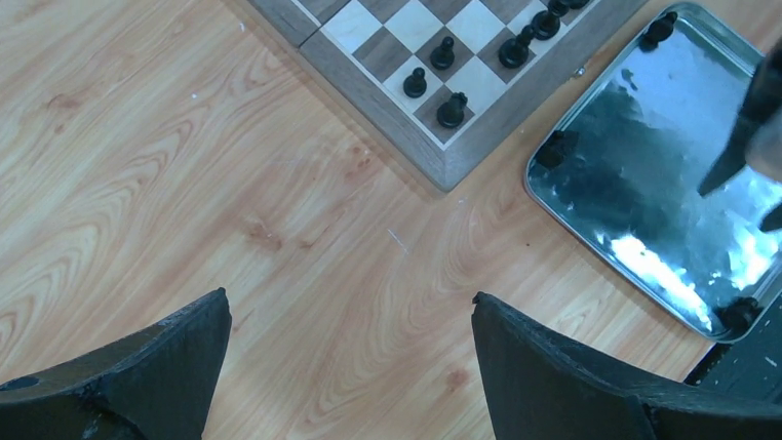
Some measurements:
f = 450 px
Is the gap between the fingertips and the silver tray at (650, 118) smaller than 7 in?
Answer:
no
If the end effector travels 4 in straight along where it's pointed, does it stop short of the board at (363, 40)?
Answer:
yes
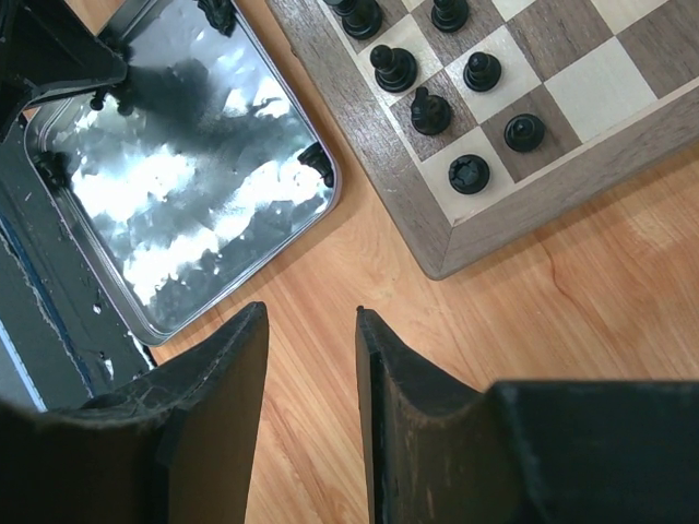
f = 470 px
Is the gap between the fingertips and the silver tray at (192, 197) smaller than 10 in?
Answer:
yes
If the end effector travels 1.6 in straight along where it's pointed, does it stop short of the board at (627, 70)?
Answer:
yes
